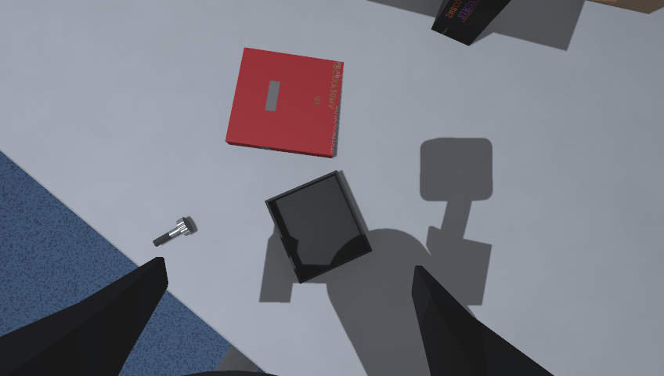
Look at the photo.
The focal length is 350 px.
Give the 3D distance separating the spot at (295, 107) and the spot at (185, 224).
13 cm
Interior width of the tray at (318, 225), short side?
6 cm
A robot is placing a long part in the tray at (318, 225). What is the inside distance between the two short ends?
7 cm
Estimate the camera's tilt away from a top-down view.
6°
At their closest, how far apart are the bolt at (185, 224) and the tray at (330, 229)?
6 cm
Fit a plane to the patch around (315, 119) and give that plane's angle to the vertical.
81°
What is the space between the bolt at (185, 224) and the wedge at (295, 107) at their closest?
7 cm
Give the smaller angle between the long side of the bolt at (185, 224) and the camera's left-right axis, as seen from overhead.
31°
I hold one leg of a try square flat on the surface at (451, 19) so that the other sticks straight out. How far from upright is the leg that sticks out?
90°
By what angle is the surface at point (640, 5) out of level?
90°
